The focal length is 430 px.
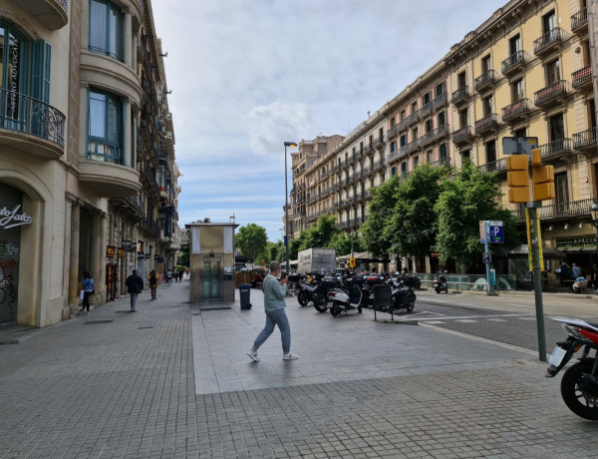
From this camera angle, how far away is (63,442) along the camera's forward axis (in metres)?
4.13

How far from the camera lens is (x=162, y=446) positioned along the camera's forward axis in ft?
13.1

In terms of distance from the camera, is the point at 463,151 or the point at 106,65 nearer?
the point at 106,65

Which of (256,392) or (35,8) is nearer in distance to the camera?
(256,392)

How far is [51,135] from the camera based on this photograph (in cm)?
1193

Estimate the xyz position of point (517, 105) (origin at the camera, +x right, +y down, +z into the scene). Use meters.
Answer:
(15.52, -8.81, 30.56)

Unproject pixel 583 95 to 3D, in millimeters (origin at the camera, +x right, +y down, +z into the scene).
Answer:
(17199, -8103, 26031)

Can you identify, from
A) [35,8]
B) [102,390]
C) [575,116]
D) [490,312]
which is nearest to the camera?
[102,390]

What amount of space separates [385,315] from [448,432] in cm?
957

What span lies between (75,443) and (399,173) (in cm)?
4607

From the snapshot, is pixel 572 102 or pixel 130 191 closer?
pixel 130 191

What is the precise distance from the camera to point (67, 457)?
12.4 feet

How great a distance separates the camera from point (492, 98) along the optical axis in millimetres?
33969

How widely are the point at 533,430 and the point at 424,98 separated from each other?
43.3 metres

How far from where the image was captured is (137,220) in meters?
29.5

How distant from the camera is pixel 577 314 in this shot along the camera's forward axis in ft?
46.5

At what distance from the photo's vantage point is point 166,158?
50125 mm

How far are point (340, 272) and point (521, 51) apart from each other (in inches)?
791

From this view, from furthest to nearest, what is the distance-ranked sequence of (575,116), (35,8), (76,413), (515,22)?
(515,22), (575,116), (35,8), (76,413)

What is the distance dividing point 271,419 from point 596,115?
27.7 metres

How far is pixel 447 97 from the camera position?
39.2m

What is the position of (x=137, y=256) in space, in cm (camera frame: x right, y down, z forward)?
(-1185, 201, 3152)

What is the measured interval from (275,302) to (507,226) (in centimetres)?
2625
